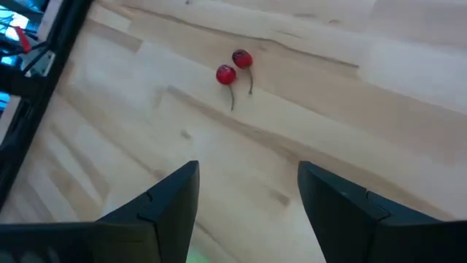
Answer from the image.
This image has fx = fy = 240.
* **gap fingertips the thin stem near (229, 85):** 19.7 cm
